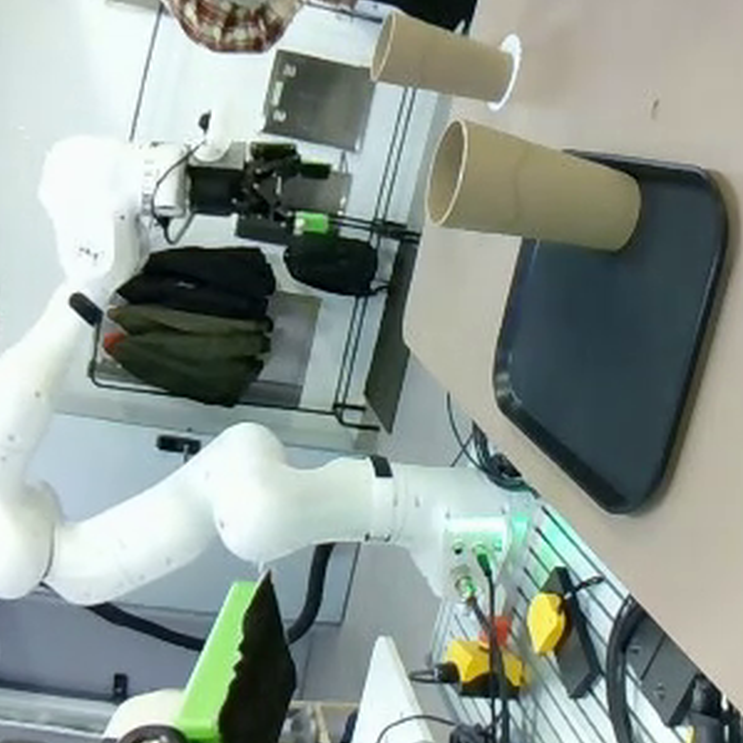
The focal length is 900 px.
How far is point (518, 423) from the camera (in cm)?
85.2
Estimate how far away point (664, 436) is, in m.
0.619
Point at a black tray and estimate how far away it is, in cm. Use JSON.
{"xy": [605, 329], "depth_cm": 74.4}
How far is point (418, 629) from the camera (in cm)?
363.9
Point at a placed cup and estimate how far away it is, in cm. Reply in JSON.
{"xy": [510, 185], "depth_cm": 66.1}
